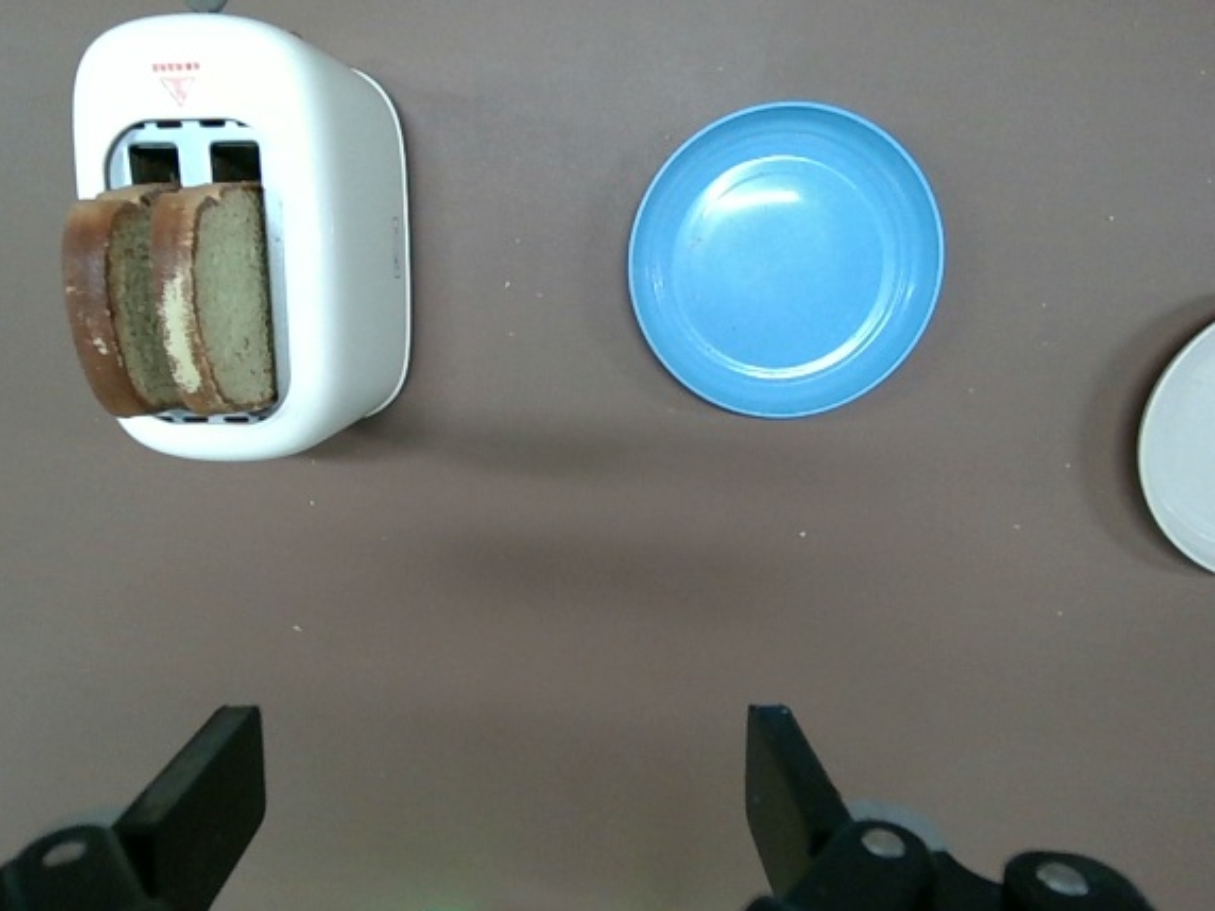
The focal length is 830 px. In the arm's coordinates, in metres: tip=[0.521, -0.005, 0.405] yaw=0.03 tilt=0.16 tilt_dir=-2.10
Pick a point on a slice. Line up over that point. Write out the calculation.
Slice: at (209, 264)
Where the gripper would land: (594, 369)
Gap right in the picture: about -0.156 m
Gap up in the picture: about 0.086 m
Picture right, in the arm's axes = (cos(yaw), sin(yaw)) = (cos(0.03), sin(0.03)) = (1.000, 0.030)
Picture up, in the arm's axes = (-sin(yaw), cos(yaw)) = (-0.030, 1.000)
Move = gap right * picture right + gap up * picture up = -0.156 * (1.000, 0.030) + 0.086 * (-0.030, 1.000) = (-0.159, 0.081) m
Goal = tip + move = (0.521, -0.005) + (-0.159, 0.081) = (0.362, 0.076) m
Length of the move = sqrt((-0.159)^2 + 0.081^2) = 0.178 m
Lined up already (within 0.02 m)? 0.178 >= 0.02, so no
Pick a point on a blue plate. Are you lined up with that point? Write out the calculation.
Blue plate: at (786, 249)
Where the gripper would land: (594, 369)
Gap right in the picture: about 0.127 m
Gap up in the picture: about 0.079 m
Picture right, in the arm's axes = (cos(yaw), sin(yaw)) = (cos(0.03), sin(0.03)) = (1.000, 0.030)
Picture up, in the arm's axes = (-sin(yaw), cos(yaw)) = (-0.030, 1.000)
Move = gap right * picture right + gap up * picture up = 0.127 * (1.000, 0.030) + 0.079 * (-0.030, 1.000) = (0.125, 0.083) m
Goal = tip + move = (0.521, -0.005) + (0.125, 0.083) = (0.646, 0.078) m
Length of the move = sqrt(0.125^2 + 0.083^2) = 0.150 m
Lined up (within 0.02 m)? 0.150 >= 0.02, so no
